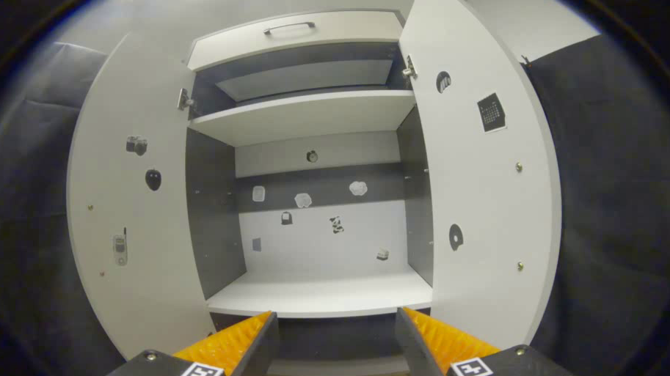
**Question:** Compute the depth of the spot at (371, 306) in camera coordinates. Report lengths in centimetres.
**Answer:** That's 40.5 centimetres.

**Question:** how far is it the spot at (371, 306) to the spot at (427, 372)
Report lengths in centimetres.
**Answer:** Roughly 38.4 centimetres in a straight line.

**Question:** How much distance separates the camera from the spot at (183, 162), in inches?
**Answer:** 15.1 inches from the camera.

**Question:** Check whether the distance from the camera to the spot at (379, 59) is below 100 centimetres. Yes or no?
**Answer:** yes

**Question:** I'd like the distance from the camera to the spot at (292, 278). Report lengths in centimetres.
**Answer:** Approximately 58.7 centimetres.

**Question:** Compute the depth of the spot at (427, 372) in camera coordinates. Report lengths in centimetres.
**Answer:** Maybe 6.4 centimetres.

